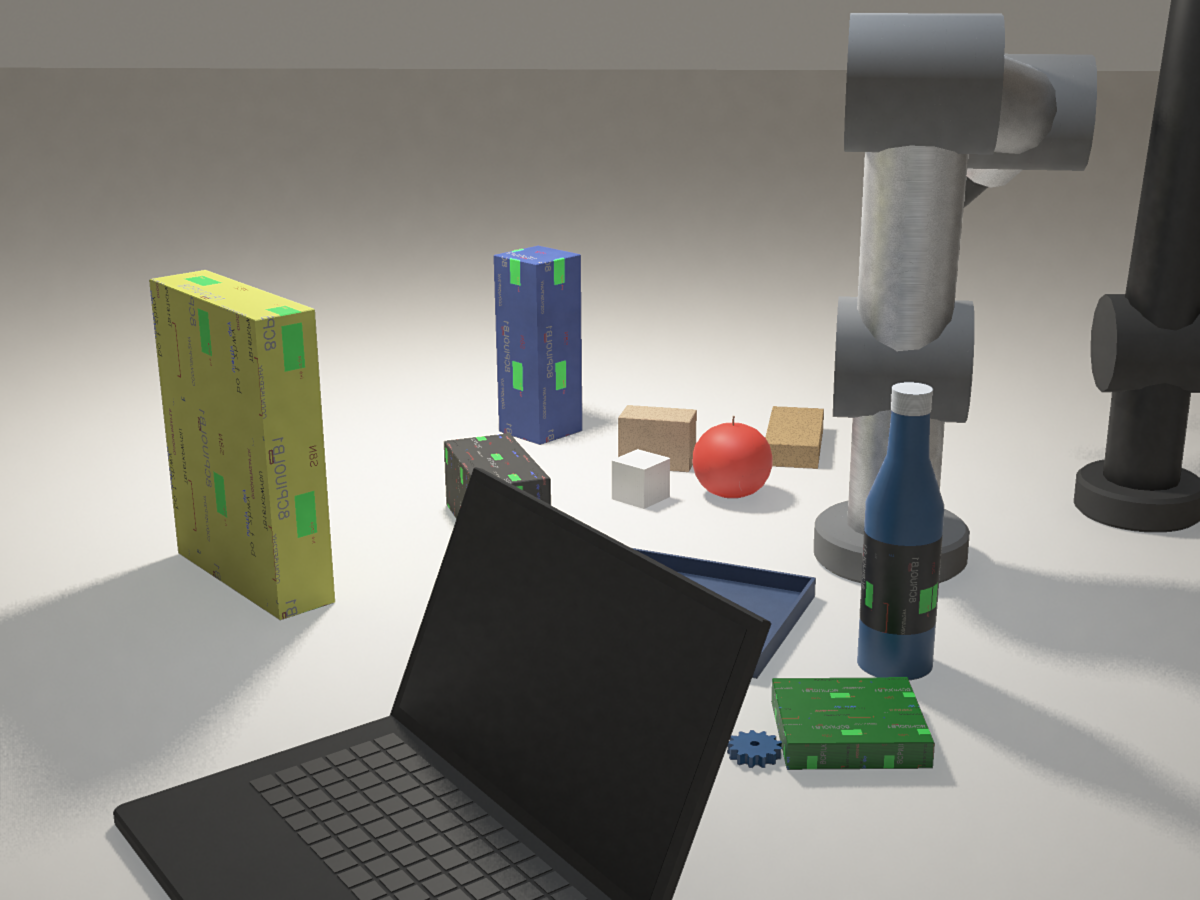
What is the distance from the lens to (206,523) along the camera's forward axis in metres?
1.392

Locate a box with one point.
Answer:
[659,433]

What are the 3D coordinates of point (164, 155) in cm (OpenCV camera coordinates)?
(-107.0, -72.4, 379.4)

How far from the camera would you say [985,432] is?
5.830 ft

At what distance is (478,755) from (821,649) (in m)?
0.341

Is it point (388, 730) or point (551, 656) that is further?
point (388, 730)

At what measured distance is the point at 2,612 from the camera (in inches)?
52.76

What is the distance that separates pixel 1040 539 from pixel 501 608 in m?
0.640

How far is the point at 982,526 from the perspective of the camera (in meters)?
1.510

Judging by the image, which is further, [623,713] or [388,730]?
[388,730]

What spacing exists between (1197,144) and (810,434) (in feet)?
1.676

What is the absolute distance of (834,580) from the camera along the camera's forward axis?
1.392 metres

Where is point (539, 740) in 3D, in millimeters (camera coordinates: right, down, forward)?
(-40, 190, 1008)

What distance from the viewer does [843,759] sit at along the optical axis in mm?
1085

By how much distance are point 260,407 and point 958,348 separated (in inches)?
23.12

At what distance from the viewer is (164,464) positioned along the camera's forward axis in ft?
5.554

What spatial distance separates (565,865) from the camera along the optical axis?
962mm

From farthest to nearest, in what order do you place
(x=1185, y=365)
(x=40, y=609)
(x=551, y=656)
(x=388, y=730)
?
1. (x=1185, y=365)
2. (x=40, y=609)
3. (x=388, y=730)
4. (x=551, y=656)
